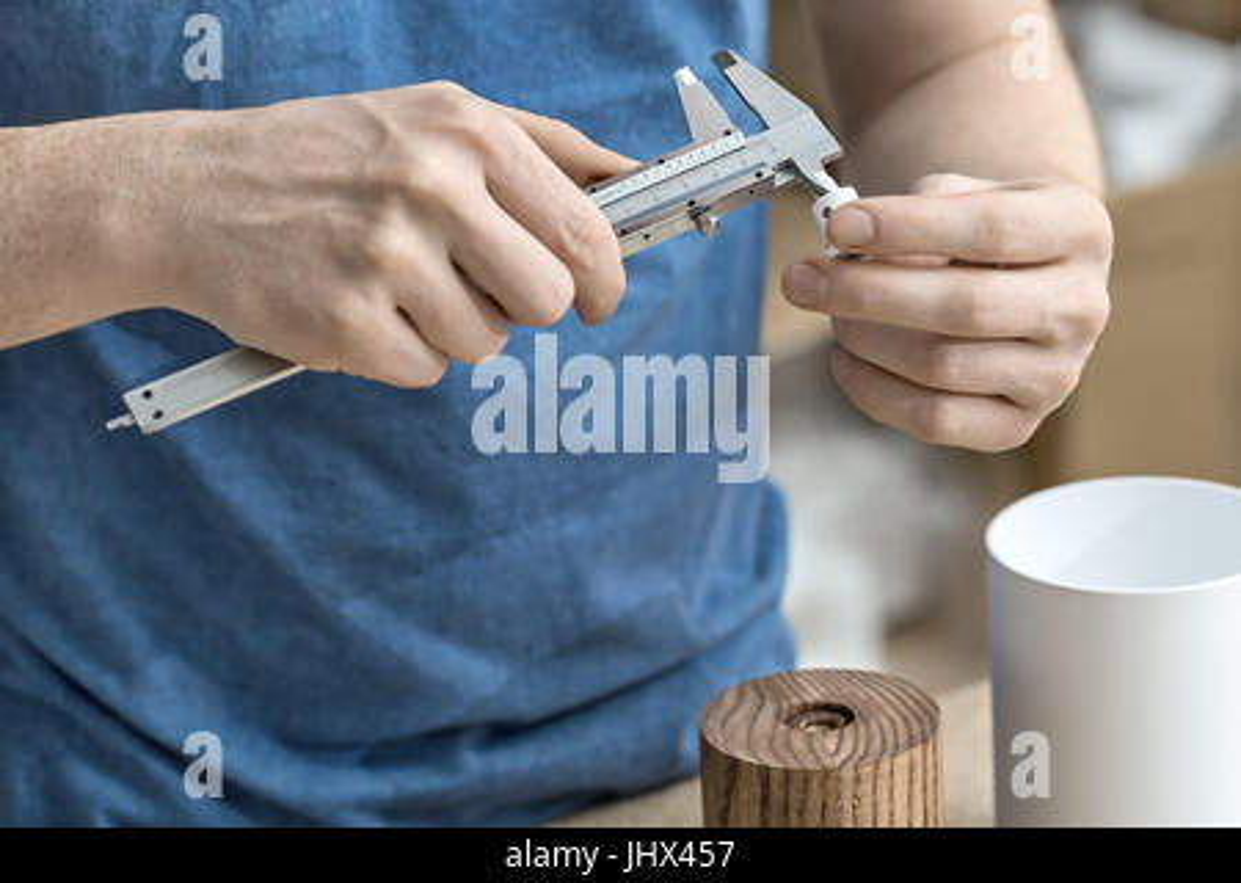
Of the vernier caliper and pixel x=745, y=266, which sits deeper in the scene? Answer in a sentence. Pixel x=745, y=266 is further away.
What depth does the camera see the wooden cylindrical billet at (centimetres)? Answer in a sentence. It's about 72.8 cm away.
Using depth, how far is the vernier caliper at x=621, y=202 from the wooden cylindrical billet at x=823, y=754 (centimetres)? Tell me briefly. Somewhere around 16.7 cm.
